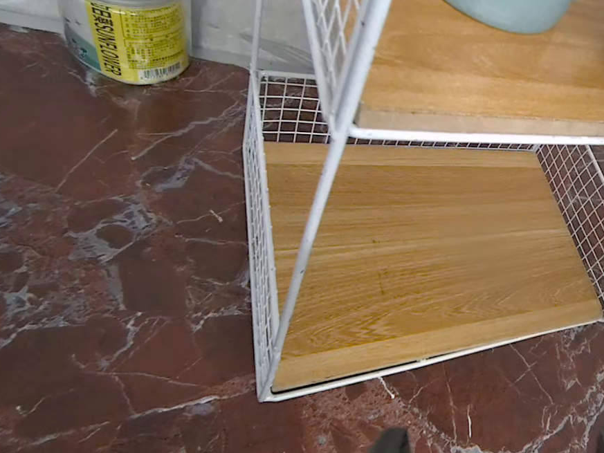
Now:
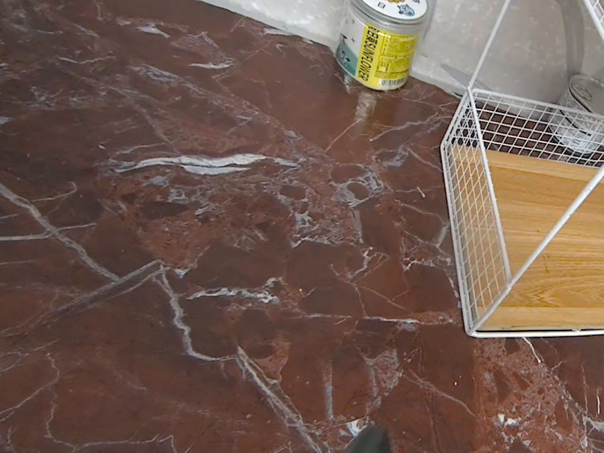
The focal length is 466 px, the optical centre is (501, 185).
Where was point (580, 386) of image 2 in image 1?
[446, 410]
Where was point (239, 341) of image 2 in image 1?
out of view
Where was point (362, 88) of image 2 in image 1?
[117, 86]
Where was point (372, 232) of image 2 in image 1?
[140, 290]
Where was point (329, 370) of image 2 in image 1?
out of view
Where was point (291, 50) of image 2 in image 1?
out of view
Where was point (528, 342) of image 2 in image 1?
[377, 376]
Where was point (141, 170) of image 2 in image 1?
out of view
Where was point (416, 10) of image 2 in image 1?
out of view
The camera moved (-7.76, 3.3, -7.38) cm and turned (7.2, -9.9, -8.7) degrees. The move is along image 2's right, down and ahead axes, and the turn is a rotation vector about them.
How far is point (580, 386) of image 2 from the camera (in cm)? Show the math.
In image 1: (446, 410)
Lens distortion: small, but non-square pixels can throw off triangulation
Estimated depth ≈ 40.2 cm
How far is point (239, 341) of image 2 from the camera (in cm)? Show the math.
In image 1: out of view, so can't triangulate
Estimated depth ≈ 31.2 cm
